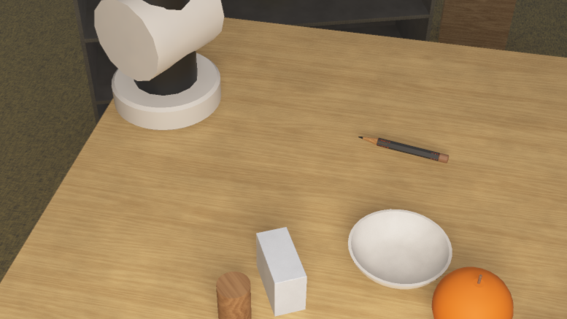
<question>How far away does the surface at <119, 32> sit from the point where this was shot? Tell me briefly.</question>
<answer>891 mm, roughly.</answer>
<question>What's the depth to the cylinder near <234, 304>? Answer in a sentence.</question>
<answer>The cylinder near <234, 304> sits about 693 mm away.</answer>
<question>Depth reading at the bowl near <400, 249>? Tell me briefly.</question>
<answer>Depth: 806 mm.</answer>
